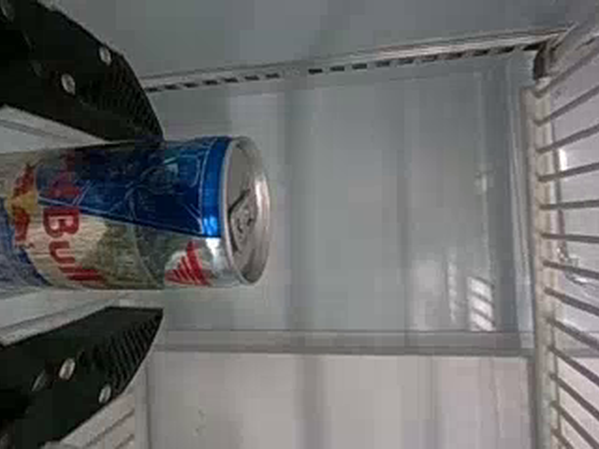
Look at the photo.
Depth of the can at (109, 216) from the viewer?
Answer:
124 mm
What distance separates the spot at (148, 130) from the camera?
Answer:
167 mm
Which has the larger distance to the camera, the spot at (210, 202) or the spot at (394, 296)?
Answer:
The spot at (394, 296)
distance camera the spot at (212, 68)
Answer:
255 mm
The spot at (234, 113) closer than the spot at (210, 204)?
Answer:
No
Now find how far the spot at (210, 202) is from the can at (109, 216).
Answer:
33 mm
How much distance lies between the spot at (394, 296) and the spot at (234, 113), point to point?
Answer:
174 mm
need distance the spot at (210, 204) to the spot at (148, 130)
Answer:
69 mm
